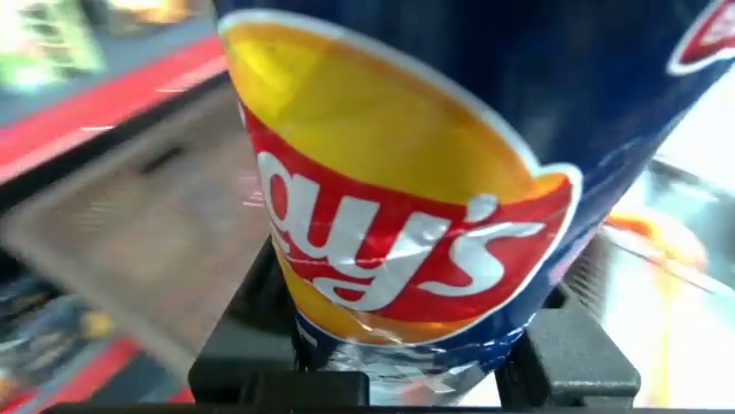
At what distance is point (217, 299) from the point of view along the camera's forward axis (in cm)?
41.4

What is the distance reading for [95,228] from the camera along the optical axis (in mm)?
431

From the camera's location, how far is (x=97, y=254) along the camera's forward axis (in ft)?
1.413

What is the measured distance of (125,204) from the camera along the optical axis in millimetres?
454

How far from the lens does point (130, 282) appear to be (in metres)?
0.415

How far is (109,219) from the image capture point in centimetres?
44.1

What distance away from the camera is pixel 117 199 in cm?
44.4

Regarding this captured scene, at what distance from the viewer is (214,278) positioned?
1.406ft

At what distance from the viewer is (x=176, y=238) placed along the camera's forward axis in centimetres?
45.6
